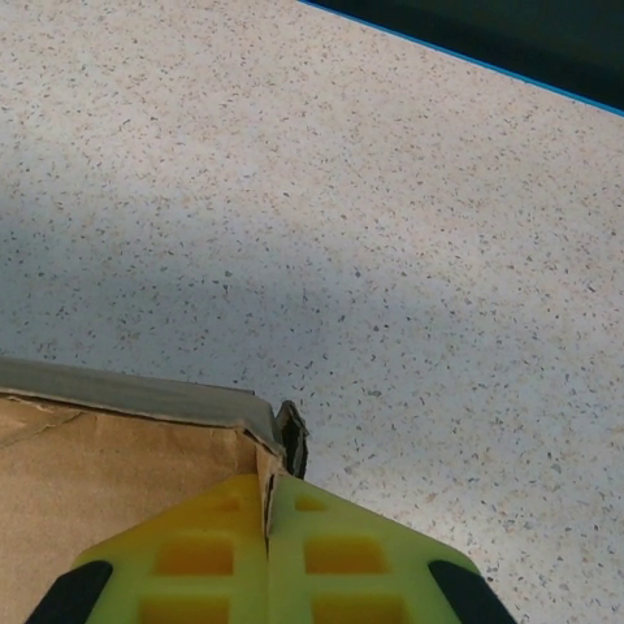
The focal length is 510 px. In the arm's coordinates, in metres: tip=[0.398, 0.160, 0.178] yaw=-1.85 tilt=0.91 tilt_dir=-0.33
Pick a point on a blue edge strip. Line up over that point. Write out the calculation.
Blue edge strip: pixel (592, 103)
Going straight down, the gripper lands at: (245, 542)
Gap right in the picture ≈ 0.259 m
Gap up in the picture ≈ 0.299 m
Picture right, in the arm's axes = (cos(yaw), sin(yaw)) = (cos(-1.85), sin(-1.85)) = (-0.276, -0.961)
Picture up, in the arm's axes = (-sin(yaw), cos(yaw)) = (0.961, -0.276)
Move = gap right * picture right + gap up * picture up = 0.259 * (-0.276, -0.961) + 0.299 * (0.961, -0.276) = (0.216, -0.331) m
New position = tip + move = (0.398, 0.160) + (0.216, -0.331) = (0.614, -0.171) m
Distance to move = sqrt(0.216^2 + (-0.331)^2) = 0.395 m
Lined up to begin with (within 0.02 m)? 0.395 >= 0.02, so no
